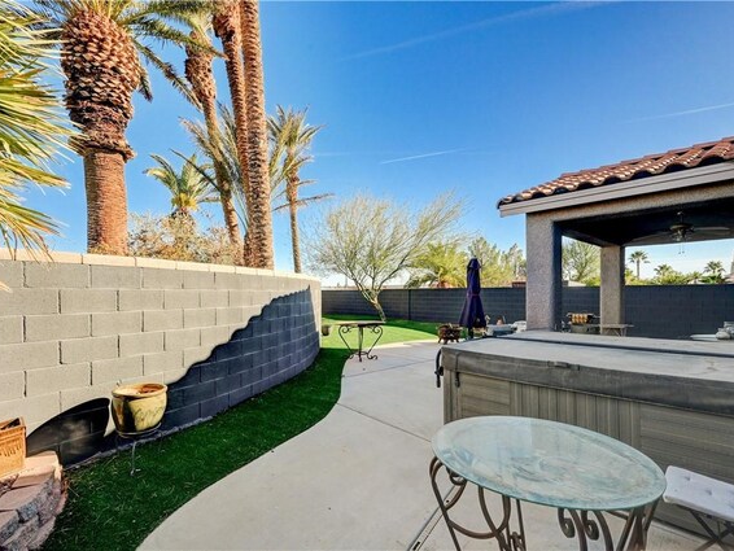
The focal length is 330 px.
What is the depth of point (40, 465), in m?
2.555
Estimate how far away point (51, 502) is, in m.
2.261
